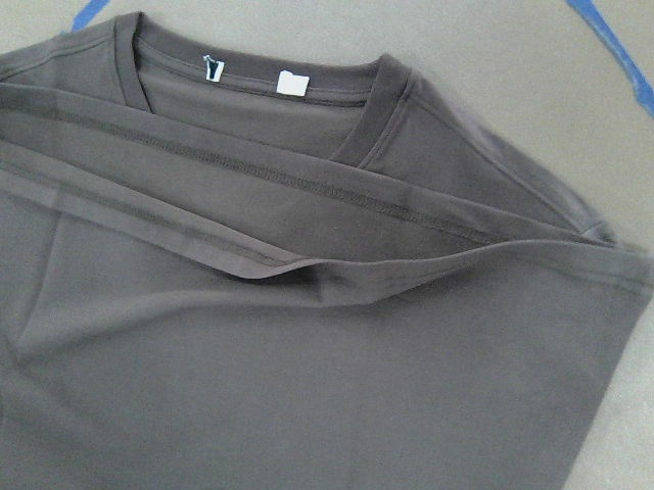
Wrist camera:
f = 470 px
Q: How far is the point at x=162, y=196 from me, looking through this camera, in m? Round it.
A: Approx. 0.33 m
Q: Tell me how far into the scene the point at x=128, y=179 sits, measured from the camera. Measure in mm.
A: Approx. 333 mm
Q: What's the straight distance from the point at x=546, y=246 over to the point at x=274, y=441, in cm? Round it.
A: Approx. 21 cm
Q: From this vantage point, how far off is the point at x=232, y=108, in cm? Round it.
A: Approx. 31 cm
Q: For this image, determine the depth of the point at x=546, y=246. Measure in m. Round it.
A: Approx. 0.28 m
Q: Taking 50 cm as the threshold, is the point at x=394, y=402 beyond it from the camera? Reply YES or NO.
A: NO
